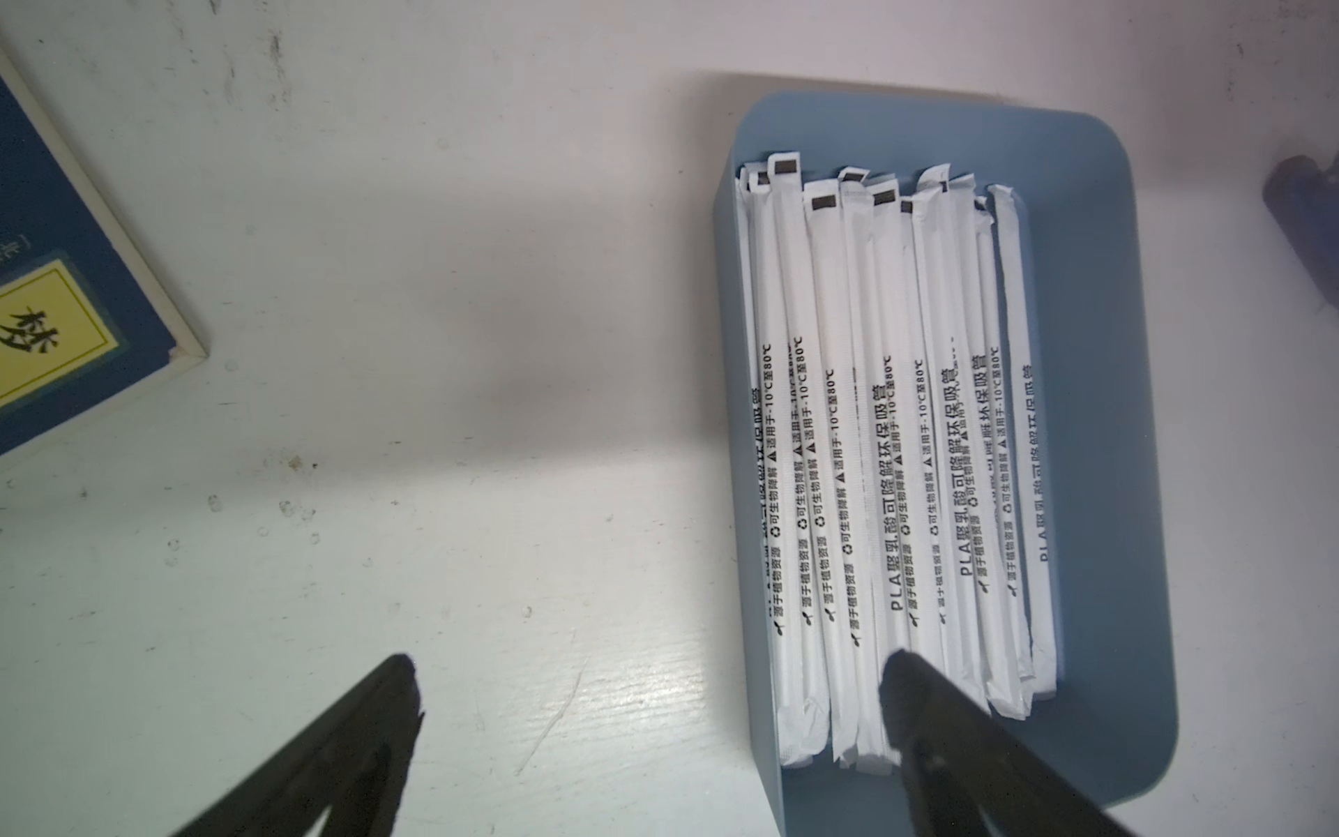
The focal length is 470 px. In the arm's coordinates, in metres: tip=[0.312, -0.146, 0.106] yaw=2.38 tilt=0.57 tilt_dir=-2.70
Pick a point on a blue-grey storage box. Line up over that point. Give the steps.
Blue-grey storage box: at (1104, 734)
Spot straight below the gripper: (609, 558)
Gap right in the picture ≈ 0.226 m
Gap up in the picture ≈ -0.082 m
Picture right, in the arm's axes = (cos(yaw), sin(yaw)) = (cos(2.38), sin(2.38)) = (-0.724, 0.690)
Picture up, in the arm's axes = (-sin(yaw), cos(yaw)) = (-0.690, -0.724)
Move = gap right * picture right + gap up * picture up = 0.226 * (-0.724, 0.690) + (-0.082) * (-0.690, -0.724) = (-0.107, 0.215) m
Goal = tip + move = (0.312, -0.146) + (-0.107, 0.215) = (0.205, 0.069) m
Distance to move = sqrt((-0.107)^2 + 0.215^2) = 0.240 m
Lined up to begin with (within 0.02 m)? 0.240 >= 0.02, so no
